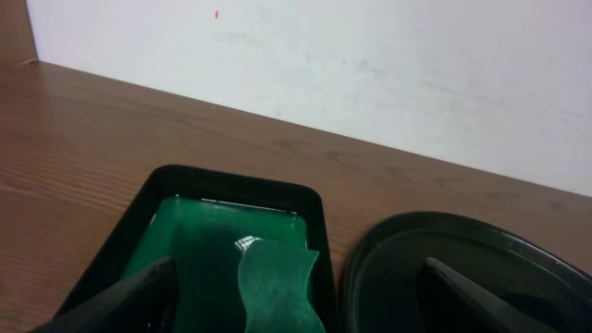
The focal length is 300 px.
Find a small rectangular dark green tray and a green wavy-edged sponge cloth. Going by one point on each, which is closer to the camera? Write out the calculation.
Small rectangular dark green tray: pixel (318, 217), depth ≈ 33.4 cm
Green wavy-edged sponge cloth: pixel (277, 287), depth ≈ 24.8 cm
Depths: 24.8 < 33.4
Closer: green wavy-edged sponge cloth
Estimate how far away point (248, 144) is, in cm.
50.1
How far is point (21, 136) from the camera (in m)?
0.385
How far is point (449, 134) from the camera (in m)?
0.599
